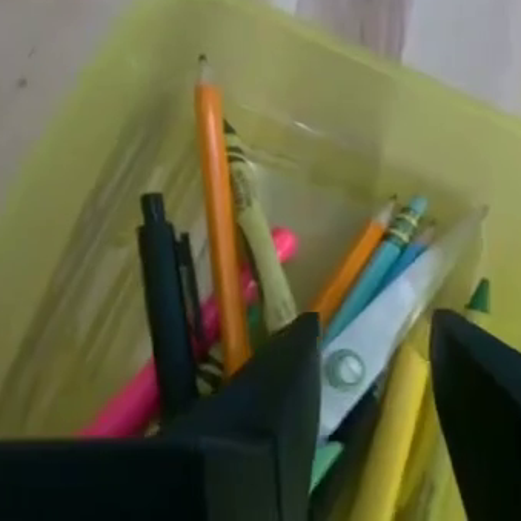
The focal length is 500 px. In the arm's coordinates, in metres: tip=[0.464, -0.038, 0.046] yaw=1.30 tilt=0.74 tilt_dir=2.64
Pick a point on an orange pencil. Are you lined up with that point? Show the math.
Orange pencil: pixel (219, 212)
Where the gripper would land, going straight down: (344, 350)
Error right in the image ≈ -0.036 m
Error up in the image ≈ 0.034 m
Image right, in the arm's axes = (cos(yaw), sin(yaw)) = (cos(1.30), sin(1.30)) = (0.267, 0.964)
Image up, in the arm's axes = (-sin(yaw), cos(yaw)) = (-0.964, 0.267)
Move = error right × image right + error up × image up = -0.036 × (0.267, 0.964) + 0.034 × (-0.964, 0.267) = (-0.042, -0.026) m
Target = tip + move = (0.464, -0.038) + (-0.042, -0.026) = (0.422, -0.064) m
Distance to move = √((-0.042)² + (-0.026)²) = 0.049 m
Lined up (within 0.02 m)? 0.049 ≥ 0.02, so no
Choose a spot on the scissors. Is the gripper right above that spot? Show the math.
Scissors: pixel (381, 332)
Where the gripper would land, going straight down: (344, 350)
Error right in the image ≈ 0.012 m
Error up in the image ≈ 0.006 m
Image right, in the arm's axes = (cos(yaw), sin(yaw)) = (cos(1.30), sin(1.30)) = (0.267, 0.964)
Image up, in the arm's axes = (-sin(yaw), cos(yaw)) = (-0.964, 0.267)
Move = error right × image right + error up × image up = 0.012 × (0.267, 0.964) + 0.006 × (-0.964, 0.267) = (-0.003, 0.013) m
Target = tip + move = (0.464, -0.038) + (-0.003, 0.013) = (0.461, -0.025) m
Distance to move = √((-0.003)² + 0.013²) = 0.013 m
Lined up (within 0.02 m)? 0.013 < 0.02, so yes
